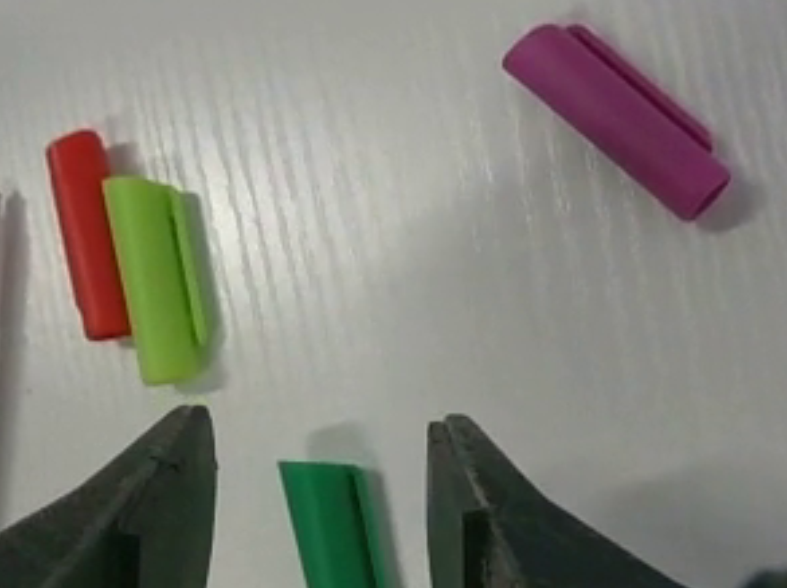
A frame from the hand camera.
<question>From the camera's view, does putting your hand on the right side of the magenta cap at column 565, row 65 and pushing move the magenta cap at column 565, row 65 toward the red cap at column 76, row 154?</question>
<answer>yes</answer>
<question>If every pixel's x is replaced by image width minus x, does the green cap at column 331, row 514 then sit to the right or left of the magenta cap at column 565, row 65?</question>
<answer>right</answer>
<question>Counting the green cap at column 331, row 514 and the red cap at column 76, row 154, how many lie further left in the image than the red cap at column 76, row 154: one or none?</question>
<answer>none</answer>
